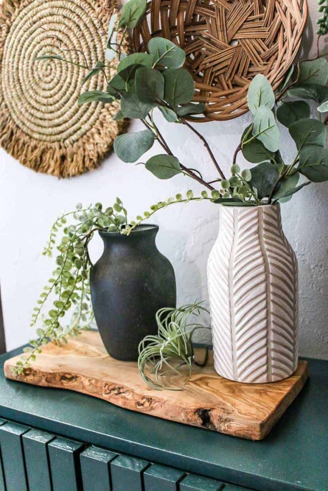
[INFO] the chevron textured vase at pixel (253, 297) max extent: 247 millimeters.
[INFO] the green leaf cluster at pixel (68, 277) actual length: 306 millimeters.
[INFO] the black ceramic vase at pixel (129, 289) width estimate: 132 millimeters.
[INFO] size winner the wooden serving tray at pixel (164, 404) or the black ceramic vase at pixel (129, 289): The wooden serving tray.
